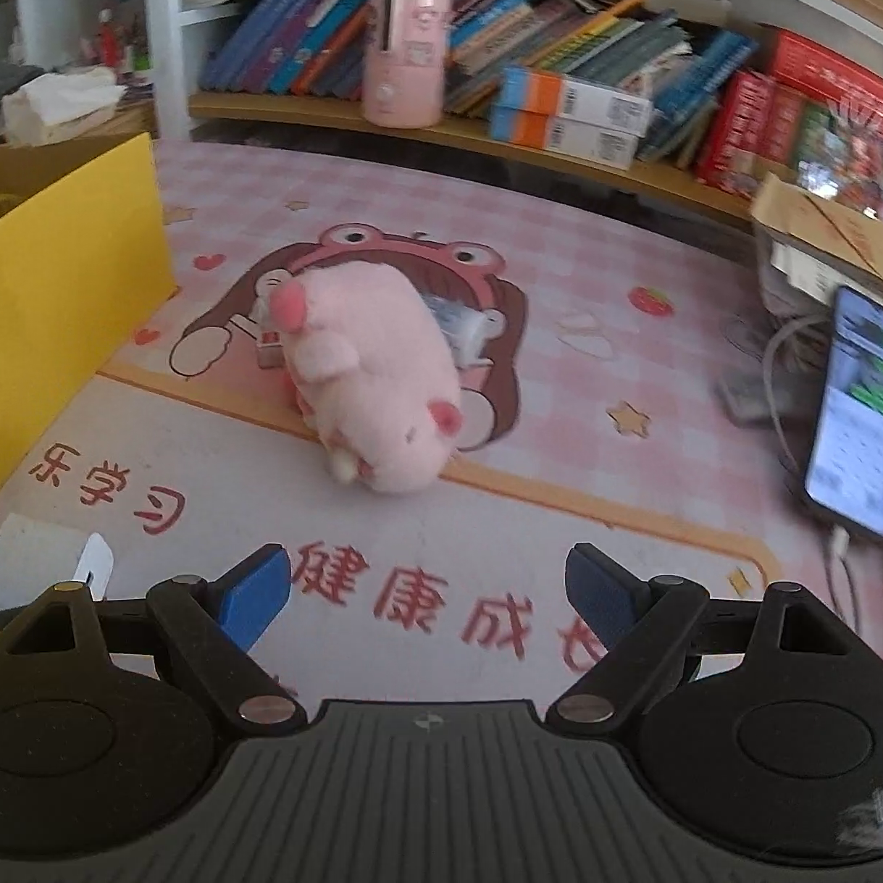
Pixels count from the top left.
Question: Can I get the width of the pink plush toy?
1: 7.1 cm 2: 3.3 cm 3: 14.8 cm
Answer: 1

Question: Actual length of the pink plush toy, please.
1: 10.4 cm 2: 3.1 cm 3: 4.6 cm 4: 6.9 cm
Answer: 1

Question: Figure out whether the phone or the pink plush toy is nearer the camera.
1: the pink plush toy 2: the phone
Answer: 1

